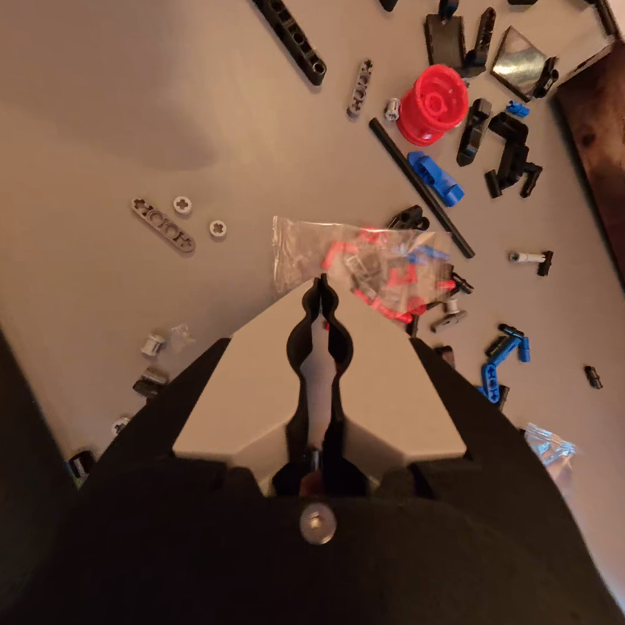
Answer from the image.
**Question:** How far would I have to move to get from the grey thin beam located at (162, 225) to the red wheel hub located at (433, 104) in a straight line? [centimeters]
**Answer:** 15.2 cm

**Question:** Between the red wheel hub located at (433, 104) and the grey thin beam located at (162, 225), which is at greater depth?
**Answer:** the red wheel hub

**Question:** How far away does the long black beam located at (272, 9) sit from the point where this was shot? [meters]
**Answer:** 0.143 m

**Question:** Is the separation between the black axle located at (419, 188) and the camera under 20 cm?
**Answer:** yes

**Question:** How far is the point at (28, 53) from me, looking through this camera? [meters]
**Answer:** 0.128 m

